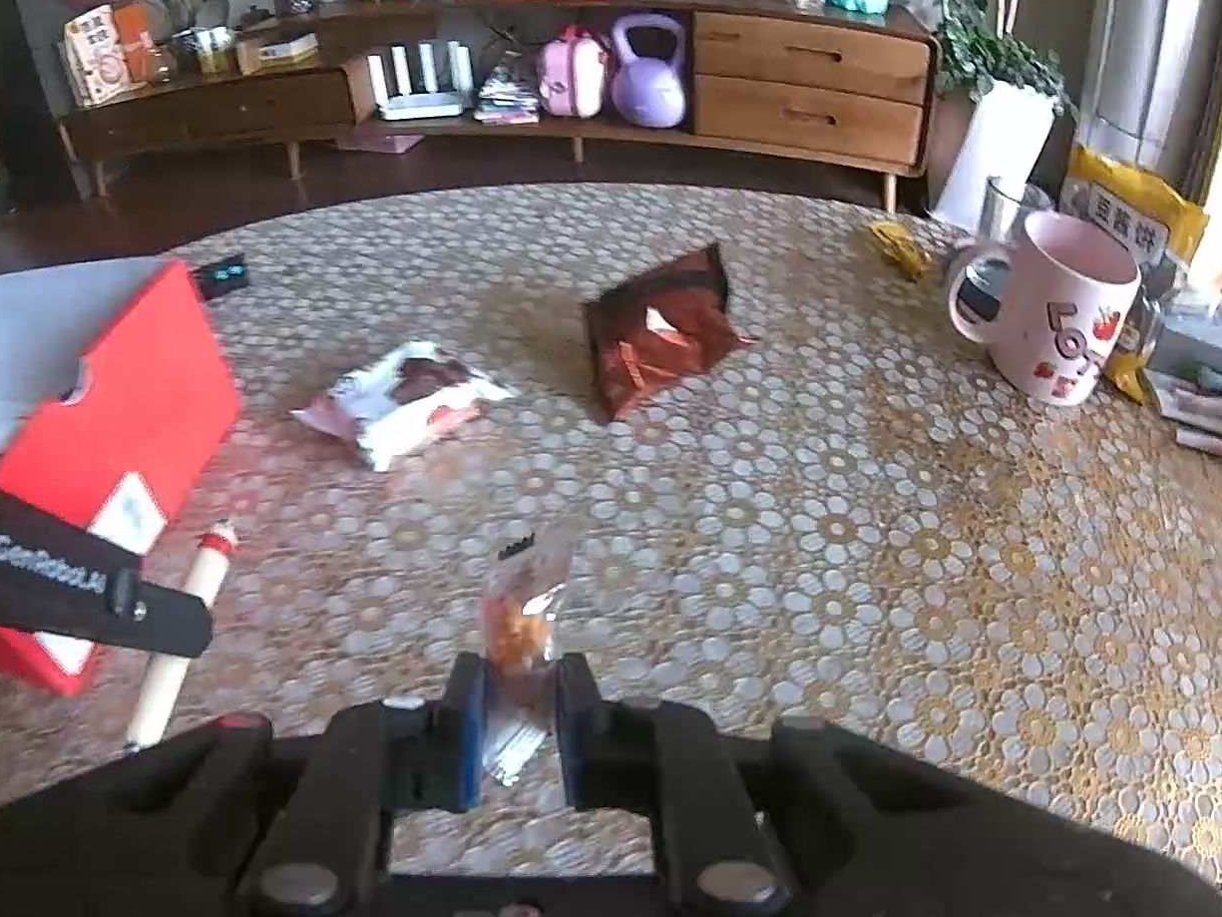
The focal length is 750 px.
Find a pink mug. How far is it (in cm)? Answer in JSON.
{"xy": [1072, 277], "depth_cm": 30.8}
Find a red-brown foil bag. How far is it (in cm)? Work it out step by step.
Position in the image: (662, 327)
Edge pixels: (594, 363), (728, 294)
Size in pixels = sqrt((728 - 594)^2 + (363 - 294)^2) = 151 px
Physical size: about 8.0 cm
Depth = focal length * physical size / size in pixels = 750 * 8.0 / 151 = 39.7 cm
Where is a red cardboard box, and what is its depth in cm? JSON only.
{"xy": [80, 386], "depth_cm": 29.2}
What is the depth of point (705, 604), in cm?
30.8
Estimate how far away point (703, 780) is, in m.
0.077
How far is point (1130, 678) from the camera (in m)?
0.249
